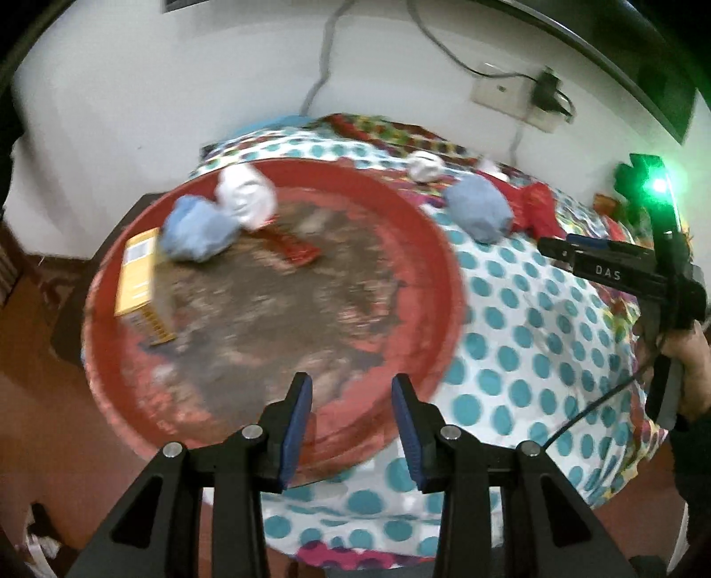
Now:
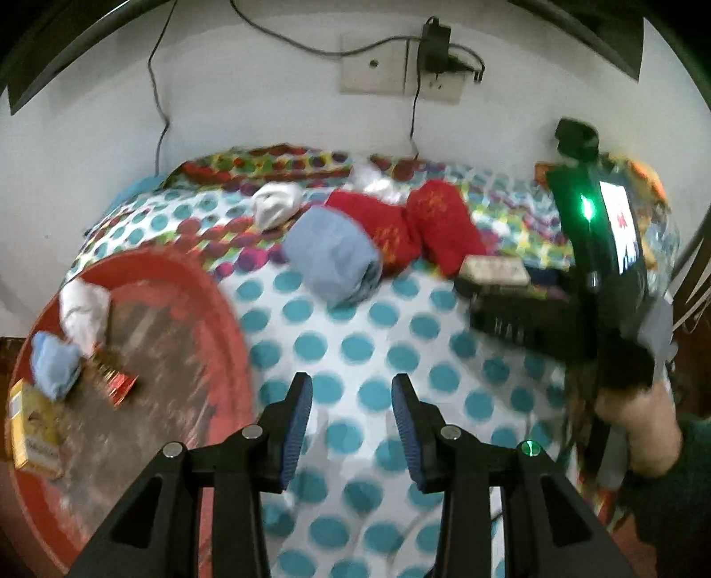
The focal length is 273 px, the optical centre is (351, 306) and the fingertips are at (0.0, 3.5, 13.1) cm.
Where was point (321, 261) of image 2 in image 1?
[477, 209]
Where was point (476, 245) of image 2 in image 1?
[557, 233]
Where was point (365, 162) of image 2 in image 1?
[489, 157]
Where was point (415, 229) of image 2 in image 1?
[526, 210]
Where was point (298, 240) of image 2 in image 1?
[463, 191]
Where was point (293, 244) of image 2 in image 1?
[456, 194]
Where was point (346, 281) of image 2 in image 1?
[495, 225]
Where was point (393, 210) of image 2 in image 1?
[517, 192]
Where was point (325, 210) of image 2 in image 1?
[483, 178]
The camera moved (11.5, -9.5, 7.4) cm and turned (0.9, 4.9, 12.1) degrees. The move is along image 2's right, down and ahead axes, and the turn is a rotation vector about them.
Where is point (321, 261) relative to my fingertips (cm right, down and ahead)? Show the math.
Same point in image 1: (477, 209)
Lens distortion: too large to triangulate
Depth ~ 19.6 cm
Right of the camera = (x - centre x) * depth / focal length = (321 - 351) * 19.6 / 273 = -2.2 cm
Down from the camera = (y - centre y) * depth / focal length = (261 - 306) * 19.6 / 273 = -3.2 cm
Offset = (right, down, depth) - fingertips = (-2.2, -3.2, 19.6) - (0.0, 3.5, 13.1) = (-2.2, -6.7, 6.5) cm
Between the fingers? no
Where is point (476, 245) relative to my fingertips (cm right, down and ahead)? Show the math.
Same point in image 1: (557, 233)
Lens distortion: too large to triangulate
Depth ~ 23.8 cm
Right of the camera ~ 12.0 cm
Down from the camera ~ -5.8 cm
Offset = (right, down, depth) - fingertips = (12.0, -5.8, 23.8) - (0.0, 3.5, 13.1) = (12.0, -9.3, 10.7) cm
Between the fingers? no
